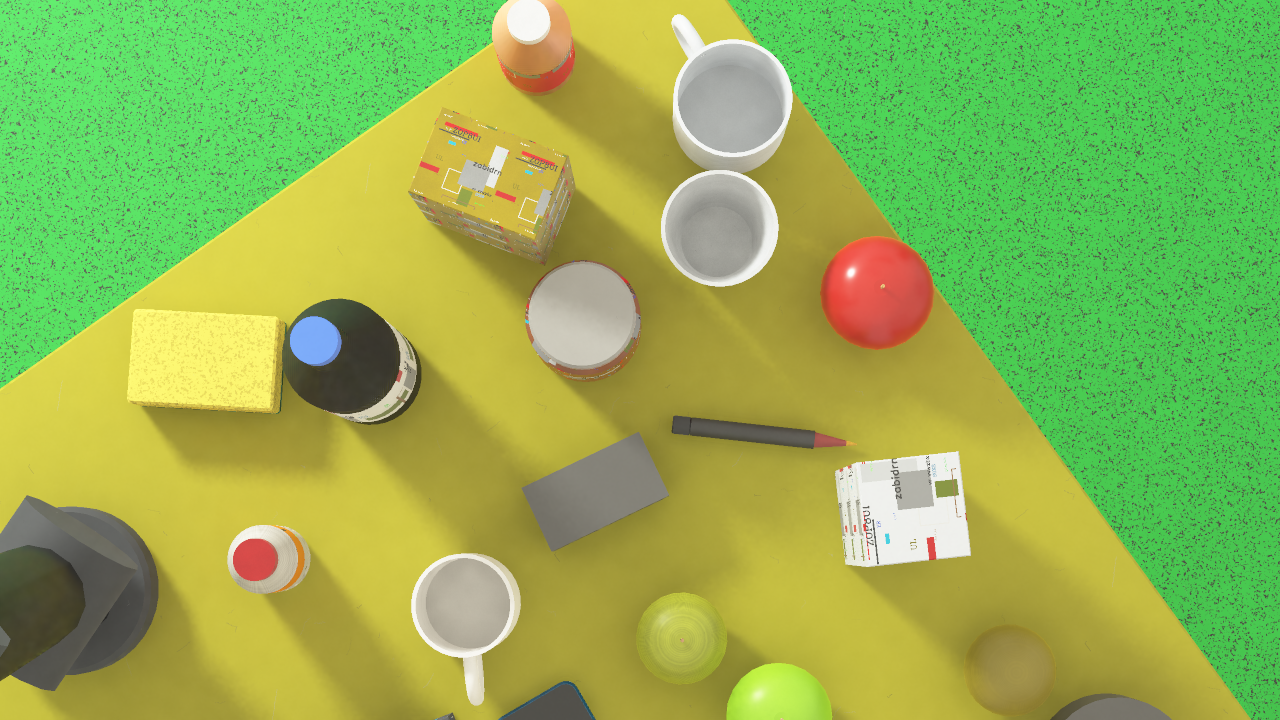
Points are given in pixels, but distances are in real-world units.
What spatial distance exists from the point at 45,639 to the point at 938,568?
0.658 metres

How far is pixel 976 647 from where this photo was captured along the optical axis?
1.725m

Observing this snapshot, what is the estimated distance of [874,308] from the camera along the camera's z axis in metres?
1.715

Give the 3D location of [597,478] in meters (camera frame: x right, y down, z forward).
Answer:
(-0.031, 0.086, 1.738)

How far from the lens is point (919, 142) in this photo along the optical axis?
2595mm

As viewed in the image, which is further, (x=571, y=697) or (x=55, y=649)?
(x=571, y=697)

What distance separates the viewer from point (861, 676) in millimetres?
1769

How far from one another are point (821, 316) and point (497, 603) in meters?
0.323

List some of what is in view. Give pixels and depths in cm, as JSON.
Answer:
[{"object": "mug", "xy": [466, 611], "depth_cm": 177.1}, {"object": "cup", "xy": [719, 228], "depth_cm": 179.2}]

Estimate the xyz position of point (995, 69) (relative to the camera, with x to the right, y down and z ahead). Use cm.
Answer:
(38.8, -31.7, 260.0)

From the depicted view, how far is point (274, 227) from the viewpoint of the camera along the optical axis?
1.798 m

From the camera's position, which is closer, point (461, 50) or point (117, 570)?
point (117, 570)

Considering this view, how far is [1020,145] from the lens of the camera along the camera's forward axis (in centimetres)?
259.4

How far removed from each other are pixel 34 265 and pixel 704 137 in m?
1.065

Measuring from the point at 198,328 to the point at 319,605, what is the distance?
0.224 metres

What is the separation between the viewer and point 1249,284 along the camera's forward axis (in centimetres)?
258.0

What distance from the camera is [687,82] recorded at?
178.7 cm
